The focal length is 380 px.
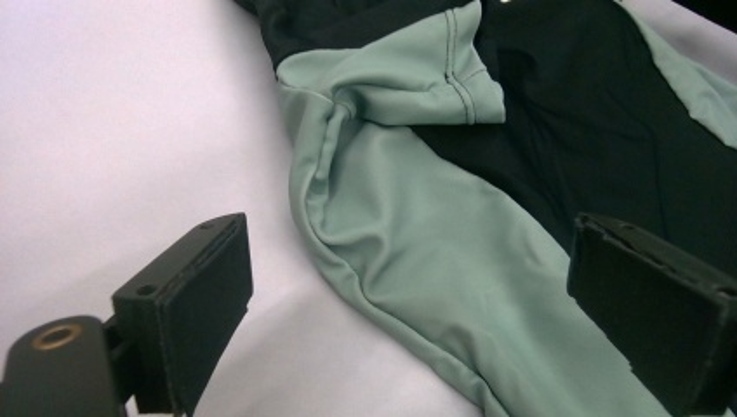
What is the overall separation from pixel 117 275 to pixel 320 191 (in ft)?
0.239

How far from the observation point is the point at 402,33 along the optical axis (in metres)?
0.150

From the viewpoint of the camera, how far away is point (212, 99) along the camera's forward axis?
0.586ft

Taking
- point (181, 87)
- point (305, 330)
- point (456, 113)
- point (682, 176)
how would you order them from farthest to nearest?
point (682, 176), point (181, 87), point (456, 113), point (305, 330)

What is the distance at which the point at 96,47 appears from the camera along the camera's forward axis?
7.17 inches

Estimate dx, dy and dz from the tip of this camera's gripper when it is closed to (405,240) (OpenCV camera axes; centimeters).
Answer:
(0.4, 0.5, 2.8)

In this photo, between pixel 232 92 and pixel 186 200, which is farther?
pixel 232 92

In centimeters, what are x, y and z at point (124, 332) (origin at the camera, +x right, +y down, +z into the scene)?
(-3.9, 2.0, 6.0)

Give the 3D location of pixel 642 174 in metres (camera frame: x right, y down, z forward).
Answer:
(0.153, -0.019, 0.210)

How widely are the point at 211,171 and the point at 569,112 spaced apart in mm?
197

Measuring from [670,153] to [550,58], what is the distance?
91 mm

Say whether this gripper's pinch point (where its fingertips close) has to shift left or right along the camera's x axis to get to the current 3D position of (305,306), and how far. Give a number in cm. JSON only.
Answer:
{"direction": "left", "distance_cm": 3.2}

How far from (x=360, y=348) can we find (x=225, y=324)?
0.059 metres

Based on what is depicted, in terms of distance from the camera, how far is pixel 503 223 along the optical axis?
0.475 ft

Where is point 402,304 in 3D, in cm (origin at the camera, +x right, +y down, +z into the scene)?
(1.2, 3.4, 13.2)

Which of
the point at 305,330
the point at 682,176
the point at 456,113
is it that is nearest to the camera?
the point at 305,330

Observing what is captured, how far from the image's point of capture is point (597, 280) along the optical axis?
86 mm

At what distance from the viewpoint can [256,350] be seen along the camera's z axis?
0.394ft

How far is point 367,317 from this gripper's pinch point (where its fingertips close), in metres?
0.038

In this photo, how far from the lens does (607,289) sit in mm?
84

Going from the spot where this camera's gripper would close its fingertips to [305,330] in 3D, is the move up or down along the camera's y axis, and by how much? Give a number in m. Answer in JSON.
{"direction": "down", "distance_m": 0.034}

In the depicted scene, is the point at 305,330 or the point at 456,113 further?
the point at 456,113

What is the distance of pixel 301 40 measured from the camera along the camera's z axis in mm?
165

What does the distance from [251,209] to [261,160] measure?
2.6 centimetres

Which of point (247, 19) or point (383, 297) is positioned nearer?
point (383, 297)

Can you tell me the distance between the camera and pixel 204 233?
0.081 meters

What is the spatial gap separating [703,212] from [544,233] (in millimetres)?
139
